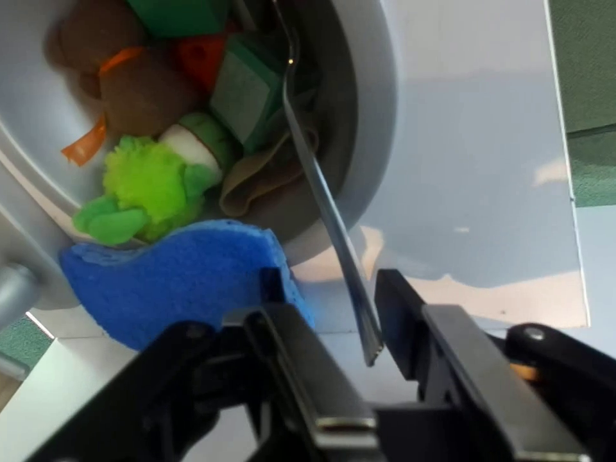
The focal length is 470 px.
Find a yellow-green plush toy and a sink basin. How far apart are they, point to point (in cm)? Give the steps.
Yellow-green plush toy: pixel (162, 174), depth: about 19.3 cm
Sink basin: pixel (33, 110), depth: about 19.7 cm
Gap in the image plane: about 6.1 cm
Depth gap = 19.7 - 19.3 = 0.4 cm
Total distance = sqrt(gap in the image plane^2 + depth gap^2) = sqrt(6.1^2 + 0.4^2) = 6.1 cm
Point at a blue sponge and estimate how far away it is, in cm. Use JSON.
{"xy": [184, 280], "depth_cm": 19.1}
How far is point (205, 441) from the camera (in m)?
0.214
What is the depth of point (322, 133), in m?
0.165
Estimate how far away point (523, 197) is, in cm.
13.4
